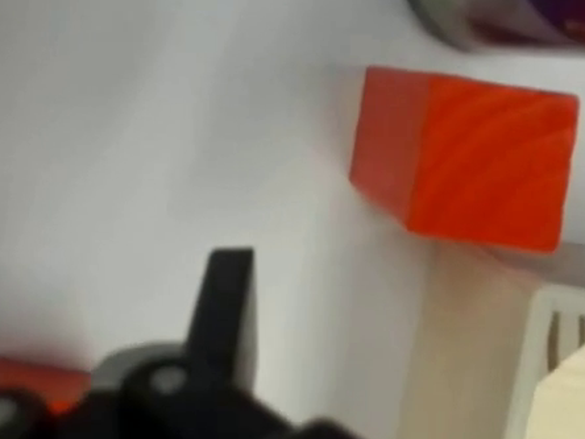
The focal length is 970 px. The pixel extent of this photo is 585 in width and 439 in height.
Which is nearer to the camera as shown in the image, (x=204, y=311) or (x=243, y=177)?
(x=204, y=311)

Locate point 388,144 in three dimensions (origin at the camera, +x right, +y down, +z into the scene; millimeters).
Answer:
(20, -15, 197)

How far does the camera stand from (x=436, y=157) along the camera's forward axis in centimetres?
17.4

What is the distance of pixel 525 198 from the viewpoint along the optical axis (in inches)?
6.95

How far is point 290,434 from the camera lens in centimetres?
9.9

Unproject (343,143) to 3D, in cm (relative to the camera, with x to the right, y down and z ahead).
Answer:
(1.2, -1.8, 23.1)

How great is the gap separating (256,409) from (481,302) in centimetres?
10.2

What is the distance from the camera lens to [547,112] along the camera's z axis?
17.4 centimetres

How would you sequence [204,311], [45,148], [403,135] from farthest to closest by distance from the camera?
[45,148] → [403,135] → [204,311]

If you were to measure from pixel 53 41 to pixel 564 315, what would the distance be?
12.5cm

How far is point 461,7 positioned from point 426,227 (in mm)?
46

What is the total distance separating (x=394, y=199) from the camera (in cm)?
18.7

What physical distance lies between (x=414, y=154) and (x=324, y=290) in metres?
0.068

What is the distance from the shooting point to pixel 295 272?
0.235m

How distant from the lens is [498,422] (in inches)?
7.29

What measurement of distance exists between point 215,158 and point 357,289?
1.87 inches

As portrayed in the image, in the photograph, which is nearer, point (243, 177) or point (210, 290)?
point (210, 290)

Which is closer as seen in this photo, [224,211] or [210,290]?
[210,290]

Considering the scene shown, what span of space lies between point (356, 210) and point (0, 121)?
85mm

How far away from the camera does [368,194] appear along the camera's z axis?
213 mm

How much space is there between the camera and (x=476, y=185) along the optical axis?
0.176 metres

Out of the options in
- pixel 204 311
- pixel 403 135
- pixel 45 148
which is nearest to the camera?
pixel 204 311

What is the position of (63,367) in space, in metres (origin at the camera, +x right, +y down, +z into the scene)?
(-0.053, 0.034, 0.231)
